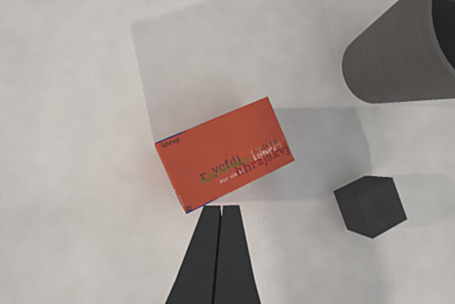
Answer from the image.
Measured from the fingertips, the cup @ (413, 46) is 12.2 cm away.
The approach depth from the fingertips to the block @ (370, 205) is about 5.1 cm.
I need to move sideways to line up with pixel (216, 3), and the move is 1.0 cm left.
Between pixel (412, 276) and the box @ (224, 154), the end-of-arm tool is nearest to the box @ (224, 154).
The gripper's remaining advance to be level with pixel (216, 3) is 13.1 cm.
